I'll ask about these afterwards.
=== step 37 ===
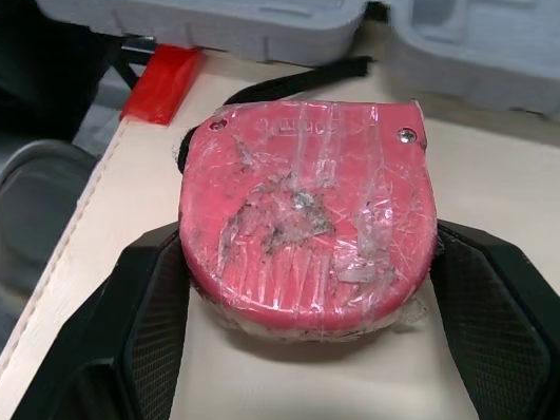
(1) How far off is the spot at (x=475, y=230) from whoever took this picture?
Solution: Approx. 9.1 centimetres.
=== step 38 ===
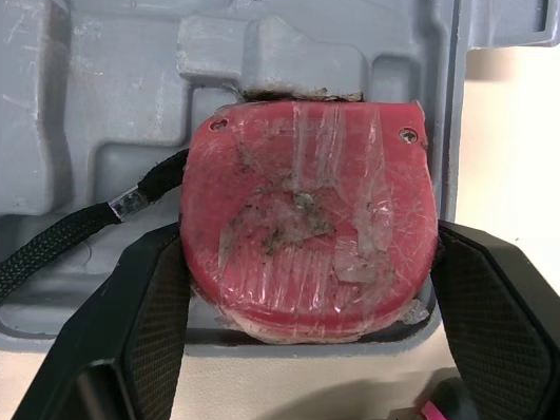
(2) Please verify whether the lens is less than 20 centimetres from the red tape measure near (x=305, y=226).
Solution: Yes.
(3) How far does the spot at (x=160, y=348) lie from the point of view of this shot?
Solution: Approx. 7.2 centimetres.
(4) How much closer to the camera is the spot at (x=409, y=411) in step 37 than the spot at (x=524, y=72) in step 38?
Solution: 3.9 centimetres.
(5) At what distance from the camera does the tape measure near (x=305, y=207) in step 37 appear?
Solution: Approx. 8.8 centimetres.
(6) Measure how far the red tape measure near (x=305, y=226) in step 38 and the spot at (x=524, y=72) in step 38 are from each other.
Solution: Approx. 9.5 centimetres.
